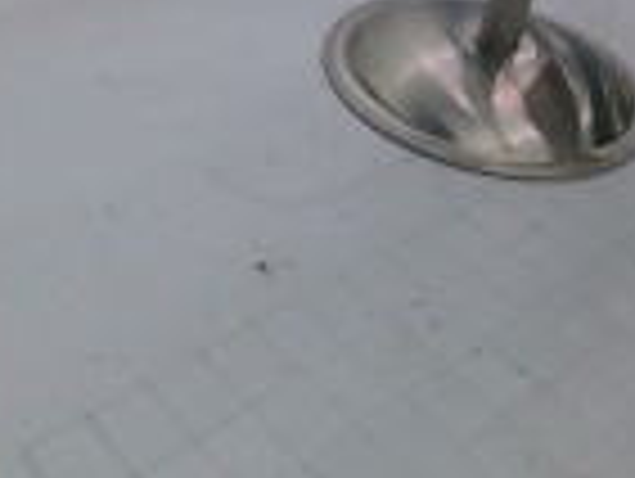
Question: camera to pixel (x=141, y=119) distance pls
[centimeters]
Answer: 38.2 centimeters.

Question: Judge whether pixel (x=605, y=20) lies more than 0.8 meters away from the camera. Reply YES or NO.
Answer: NO.

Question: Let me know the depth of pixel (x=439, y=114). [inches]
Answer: 16.0 inches.

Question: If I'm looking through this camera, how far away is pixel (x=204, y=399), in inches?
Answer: 11.3 inches.

